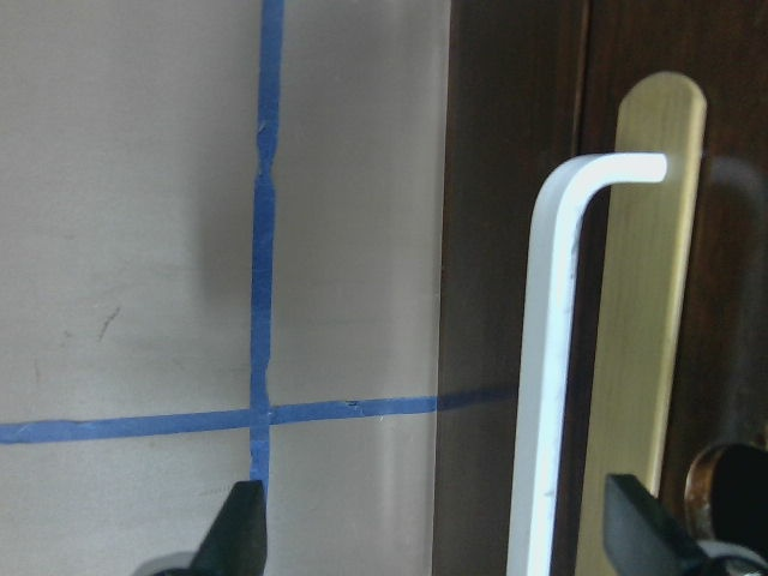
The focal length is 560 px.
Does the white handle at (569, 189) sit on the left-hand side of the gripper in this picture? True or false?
false
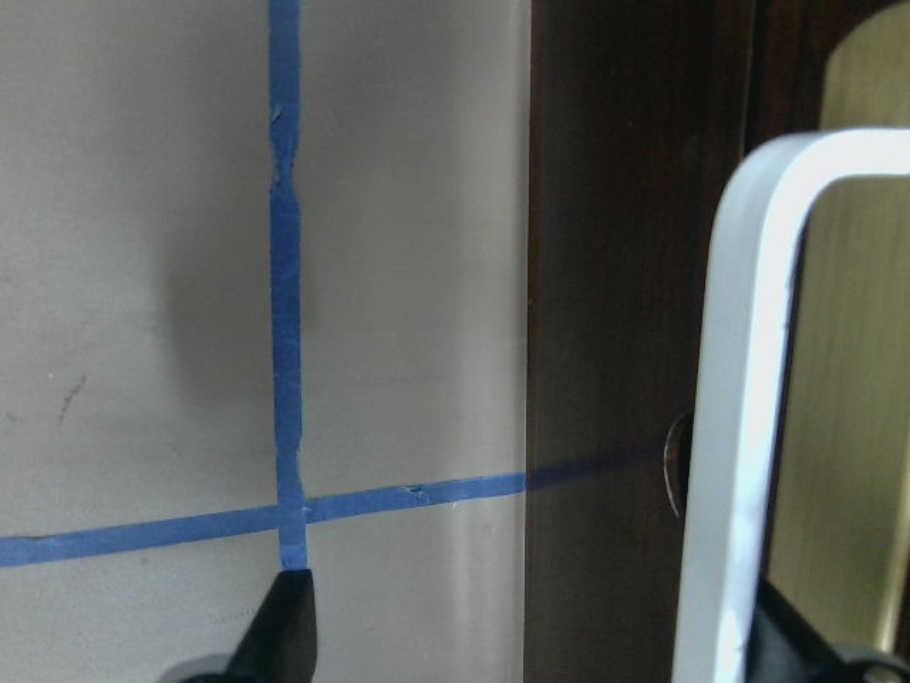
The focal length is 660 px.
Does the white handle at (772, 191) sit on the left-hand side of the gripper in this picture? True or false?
false
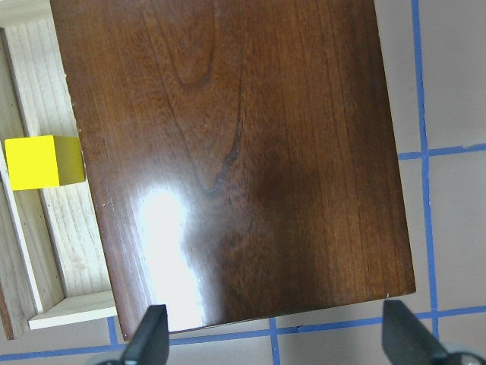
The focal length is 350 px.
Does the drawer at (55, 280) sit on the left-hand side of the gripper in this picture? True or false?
true
